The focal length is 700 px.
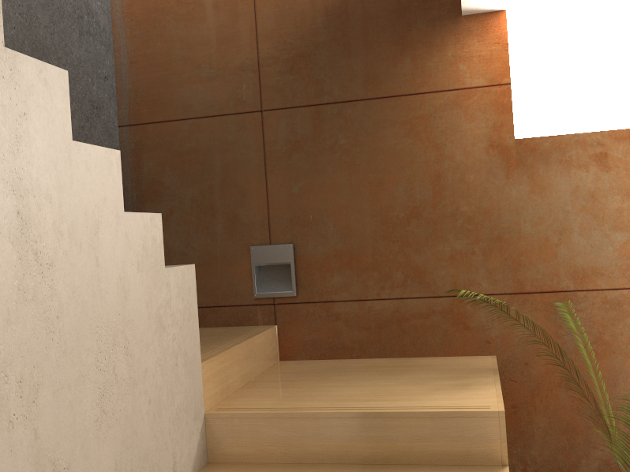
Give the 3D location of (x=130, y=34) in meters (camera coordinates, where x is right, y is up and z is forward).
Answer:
(-0.97, 1.06, 3.66)

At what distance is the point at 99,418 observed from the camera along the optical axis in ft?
6.04

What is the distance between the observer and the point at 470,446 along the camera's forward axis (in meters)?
2.33

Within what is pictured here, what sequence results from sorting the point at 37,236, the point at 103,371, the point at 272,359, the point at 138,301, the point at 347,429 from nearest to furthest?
the point at 37,236, the point at 103,371, the point at 138,301, the point at 347,429, the point at 272,359

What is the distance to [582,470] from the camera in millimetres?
3196

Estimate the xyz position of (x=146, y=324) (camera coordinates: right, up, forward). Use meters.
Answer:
(-0.51, -0.27, 2.14)

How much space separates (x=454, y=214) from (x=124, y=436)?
1.91 meters

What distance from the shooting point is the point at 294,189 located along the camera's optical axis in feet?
11.4

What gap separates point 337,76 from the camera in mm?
3422

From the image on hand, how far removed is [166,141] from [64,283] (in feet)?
6.56

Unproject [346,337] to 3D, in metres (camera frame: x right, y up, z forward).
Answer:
(0.15, -0.50, 3.43)

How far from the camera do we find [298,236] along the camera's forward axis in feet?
11.4

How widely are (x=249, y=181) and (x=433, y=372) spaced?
1.31 m

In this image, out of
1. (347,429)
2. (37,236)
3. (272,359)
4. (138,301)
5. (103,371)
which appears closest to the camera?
(37,236)

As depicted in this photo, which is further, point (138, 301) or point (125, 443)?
point (138, 301)

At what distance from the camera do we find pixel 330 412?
2430 mm

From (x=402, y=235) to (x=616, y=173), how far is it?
3.28ft

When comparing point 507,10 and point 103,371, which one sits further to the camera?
point 507,10

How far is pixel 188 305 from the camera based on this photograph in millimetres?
2454

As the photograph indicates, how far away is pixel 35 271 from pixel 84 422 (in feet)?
1.40

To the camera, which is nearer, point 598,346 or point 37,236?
point 37,236

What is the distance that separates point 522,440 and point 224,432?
1501mm

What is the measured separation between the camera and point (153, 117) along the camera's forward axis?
3.64m
